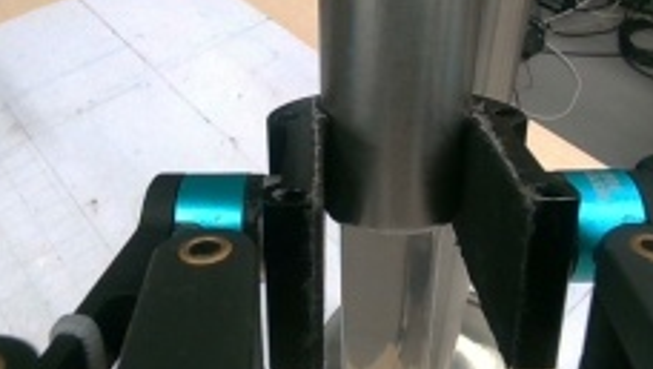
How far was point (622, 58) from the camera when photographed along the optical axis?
160.5 centimetres

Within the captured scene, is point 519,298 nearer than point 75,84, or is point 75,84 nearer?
point 519,298

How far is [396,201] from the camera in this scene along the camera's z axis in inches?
3.95

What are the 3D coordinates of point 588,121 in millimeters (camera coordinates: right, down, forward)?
(623, -151, 1470)

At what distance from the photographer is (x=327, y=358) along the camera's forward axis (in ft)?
1.28

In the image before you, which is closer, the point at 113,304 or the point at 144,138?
the point at 113,304

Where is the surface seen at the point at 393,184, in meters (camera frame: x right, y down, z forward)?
(0.011, 0.000, 0.099)

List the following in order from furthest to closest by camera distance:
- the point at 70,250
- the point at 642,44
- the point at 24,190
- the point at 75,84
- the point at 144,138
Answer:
the point at 642,44, the point at 75,84, the point at 144,138, the point at 24,190, the point at 70,250

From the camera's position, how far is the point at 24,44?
62.8 cm

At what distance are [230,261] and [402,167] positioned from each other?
1.57 inches

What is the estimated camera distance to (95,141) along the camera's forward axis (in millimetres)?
528

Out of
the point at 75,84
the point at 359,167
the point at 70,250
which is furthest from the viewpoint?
the point at 75,84

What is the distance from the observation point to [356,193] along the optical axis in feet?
0.33

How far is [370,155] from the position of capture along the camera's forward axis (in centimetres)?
9.8

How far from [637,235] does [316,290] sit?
39mm

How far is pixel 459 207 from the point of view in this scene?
105mm

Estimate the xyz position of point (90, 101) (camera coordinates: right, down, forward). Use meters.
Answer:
(-0.215, -0.076, 0.562)

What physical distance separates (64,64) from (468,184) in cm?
58.6

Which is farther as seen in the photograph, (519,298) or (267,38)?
(267,38)

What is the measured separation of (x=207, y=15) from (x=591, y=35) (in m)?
1.36

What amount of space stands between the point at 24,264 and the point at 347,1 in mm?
428

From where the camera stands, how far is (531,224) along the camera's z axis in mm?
75

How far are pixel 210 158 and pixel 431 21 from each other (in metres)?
0.43
